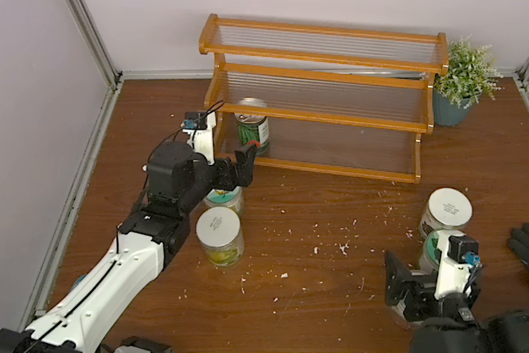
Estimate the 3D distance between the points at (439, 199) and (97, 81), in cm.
95.3
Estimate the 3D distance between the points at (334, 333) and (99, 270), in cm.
47.3
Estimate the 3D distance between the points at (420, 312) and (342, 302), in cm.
25.6
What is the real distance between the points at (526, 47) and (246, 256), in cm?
92.2
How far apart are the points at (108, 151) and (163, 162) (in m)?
0.551
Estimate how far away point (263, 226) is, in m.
0.949
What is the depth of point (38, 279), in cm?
93.2
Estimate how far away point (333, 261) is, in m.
0.893
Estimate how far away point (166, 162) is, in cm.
62.5
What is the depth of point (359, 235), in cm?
93.2
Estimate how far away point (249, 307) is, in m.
0.844
